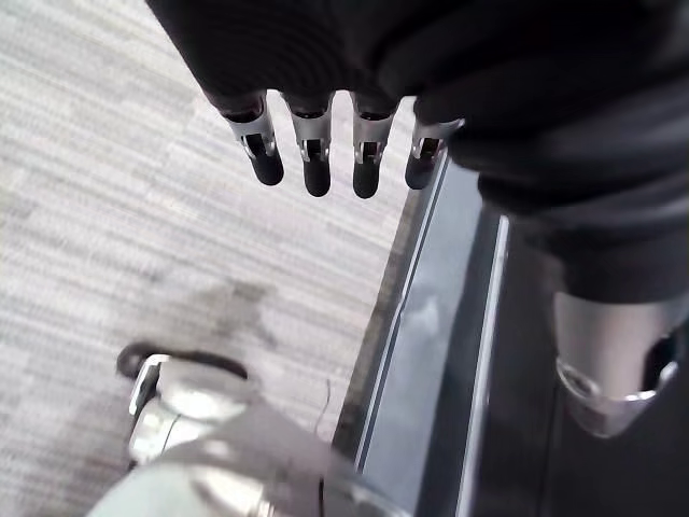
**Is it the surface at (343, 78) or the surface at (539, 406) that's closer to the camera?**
The surface at (343, 78)

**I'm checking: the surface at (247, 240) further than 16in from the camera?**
Yes

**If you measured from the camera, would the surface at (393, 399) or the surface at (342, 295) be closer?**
The surface at (393, 399)

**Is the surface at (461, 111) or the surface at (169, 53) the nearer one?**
The surface at (461, 111)

